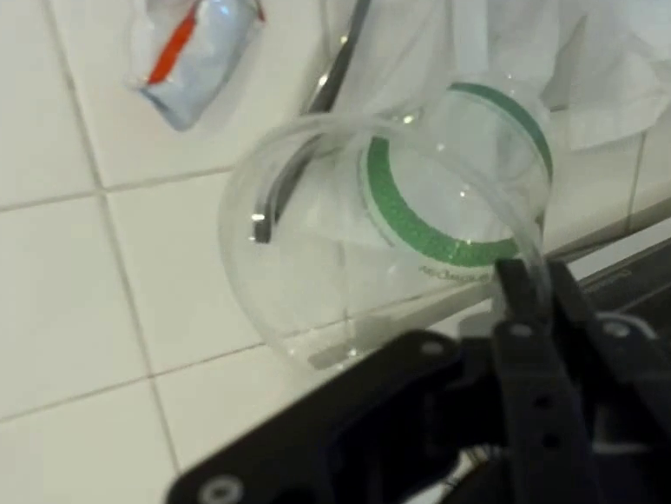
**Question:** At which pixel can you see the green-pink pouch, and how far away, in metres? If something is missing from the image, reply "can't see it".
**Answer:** can't see it

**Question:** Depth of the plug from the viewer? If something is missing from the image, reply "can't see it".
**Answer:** can't see it

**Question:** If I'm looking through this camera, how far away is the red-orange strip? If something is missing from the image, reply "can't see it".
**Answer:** 0.267 m

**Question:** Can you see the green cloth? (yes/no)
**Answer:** no

